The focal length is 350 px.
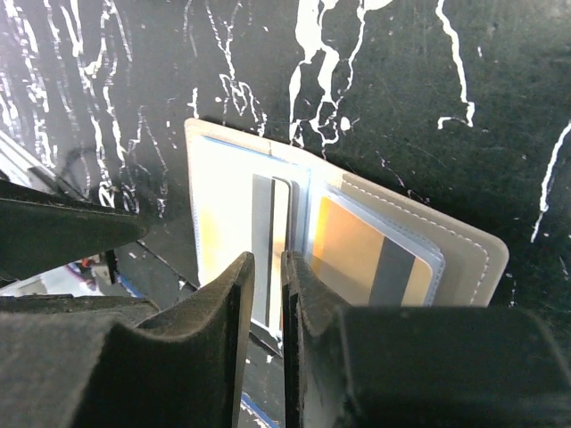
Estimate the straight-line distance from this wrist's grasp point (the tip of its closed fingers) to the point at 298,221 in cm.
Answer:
2.0

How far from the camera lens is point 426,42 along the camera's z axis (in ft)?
0.340

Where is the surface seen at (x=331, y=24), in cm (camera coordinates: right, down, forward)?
(1.6, -6.7, 12.1)

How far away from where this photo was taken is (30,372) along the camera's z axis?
30mm

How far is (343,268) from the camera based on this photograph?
0.139 metres

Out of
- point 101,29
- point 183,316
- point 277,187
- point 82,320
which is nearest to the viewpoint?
point 82,320

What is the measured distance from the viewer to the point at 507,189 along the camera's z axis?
103 millimetres

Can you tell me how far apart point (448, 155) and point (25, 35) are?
1.207ft

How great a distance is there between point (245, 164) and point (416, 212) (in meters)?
0.082

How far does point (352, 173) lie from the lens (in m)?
0.135

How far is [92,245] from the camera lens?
176mm

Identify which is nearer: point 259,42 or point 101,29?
point 259,42

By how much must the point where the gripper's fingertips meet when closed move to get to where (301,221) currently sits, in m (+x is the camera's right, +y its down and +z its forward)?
(0.015, -0.015, 0.002)

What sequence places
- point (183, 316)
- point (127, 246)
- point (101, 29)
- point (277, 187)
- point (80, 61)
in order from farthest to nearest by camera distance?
1. point (127, 246)
2. point (80, 61)
3. point (101, 29)
4. point (277, 187)
5. point (183, 316)

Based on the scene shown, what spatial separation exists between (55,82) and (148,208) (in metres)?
0.147

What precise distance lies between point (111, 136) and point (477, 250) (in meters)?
0.252

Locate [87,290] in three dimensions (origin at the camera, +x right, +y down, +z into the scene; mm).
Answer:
(-259, 95, 455)

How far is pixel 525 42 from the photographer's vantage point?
0.089 m

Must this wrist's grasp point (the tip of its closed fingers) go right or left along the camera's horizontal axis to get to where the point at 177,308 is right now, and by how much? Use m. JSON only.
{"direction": "left", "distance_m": 0.018}

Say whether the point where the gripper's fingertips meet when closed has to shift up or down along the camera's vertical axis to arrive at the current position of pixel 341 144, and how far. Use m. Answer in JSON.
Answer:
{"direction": "up", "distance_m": 0.045}

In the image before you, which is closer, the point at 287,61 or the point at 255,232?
the point at 287,61

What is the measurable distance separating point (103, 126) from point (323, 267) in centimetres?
21.3

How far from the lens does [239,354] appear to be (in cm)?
11.5

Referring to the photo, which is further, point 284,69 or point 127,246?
point 127,246

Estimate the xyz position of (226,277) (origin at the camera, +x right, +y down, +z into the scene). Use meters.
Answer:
(-0.018, 0.019, 0.108)

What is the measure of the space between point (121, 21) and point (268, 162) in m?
0.134

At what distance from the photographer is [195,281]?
0.250m
